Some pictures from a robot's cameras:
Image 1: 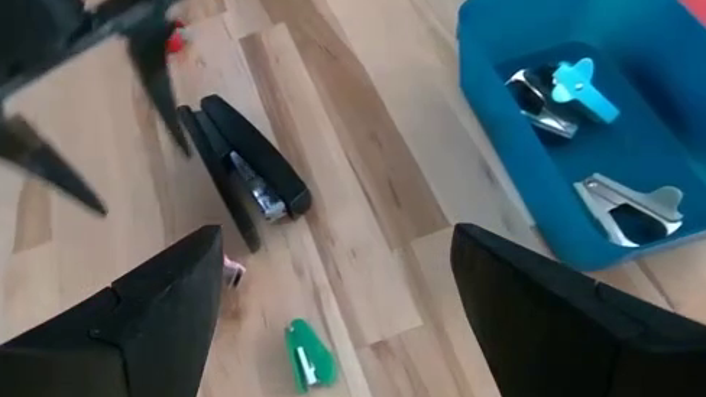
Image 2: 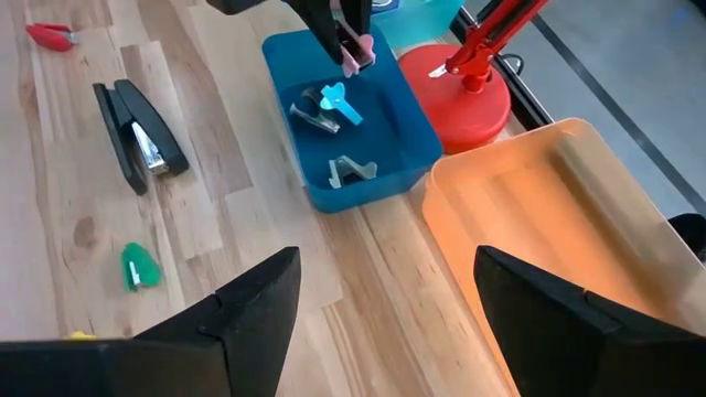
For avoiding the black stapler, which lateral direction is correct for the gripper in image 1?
right
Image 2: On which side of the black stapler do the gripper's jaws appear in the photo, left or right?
right
